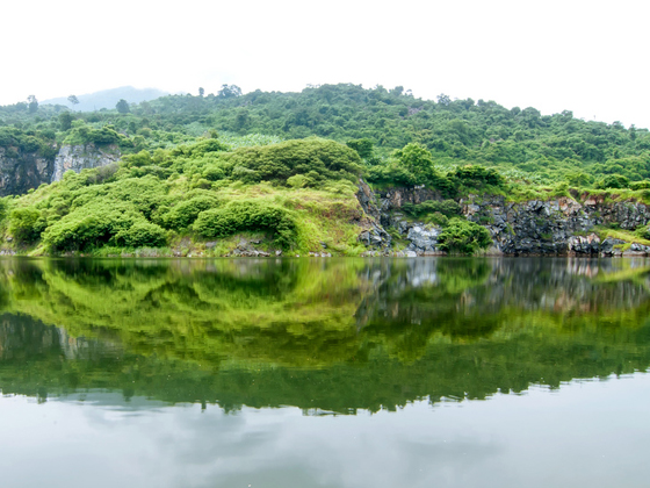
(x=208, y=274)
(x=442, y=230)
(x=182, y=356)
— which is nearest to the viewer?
(x=182, y=356)

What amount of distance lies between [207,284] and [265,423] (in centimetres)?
1645

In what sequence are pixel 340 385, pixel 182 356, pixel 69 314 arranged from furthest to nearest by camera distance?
pixel 69 314, pixel 182 356, pixel 340 385

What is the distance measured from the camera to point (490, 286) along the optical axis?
23.4 meters

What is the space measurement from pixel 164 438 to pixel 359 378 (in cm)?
353

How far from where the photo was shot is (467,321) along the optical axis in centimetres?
1371

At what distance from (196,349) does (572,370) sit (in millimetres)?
7502

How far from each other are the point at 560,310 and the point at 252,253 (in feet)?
149

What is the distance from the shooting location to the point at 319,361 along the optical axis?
915 centimetres

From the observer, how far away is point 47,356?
9.42 metres

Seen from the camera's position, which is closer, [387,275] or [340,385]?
[340,385]

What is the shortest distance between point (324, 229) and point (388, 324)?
51.6 meters

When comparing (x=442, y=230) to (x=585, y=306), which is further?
(x=442, y=230)

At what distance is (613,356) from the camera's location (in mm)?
10653

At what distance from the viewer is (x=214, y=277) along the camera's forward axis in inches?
1030

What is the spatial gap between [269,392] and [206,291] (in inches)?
492

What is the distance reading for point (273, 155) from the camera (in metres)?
76.6

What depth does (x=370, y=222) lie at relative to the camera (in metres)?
69.9

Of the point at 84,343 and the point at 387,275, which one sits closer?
the point at 84,343

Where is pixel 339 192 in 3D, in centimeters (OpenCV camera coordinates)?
(211, -766, 7114)

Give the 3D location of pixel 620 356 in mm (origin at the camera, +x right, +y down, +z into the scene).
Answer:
(6355, 2414, 10661)

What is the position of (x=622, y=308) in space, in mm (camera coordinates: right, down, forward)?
(10338, 2241, 17210)

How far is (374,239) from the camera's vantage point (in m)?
67.8
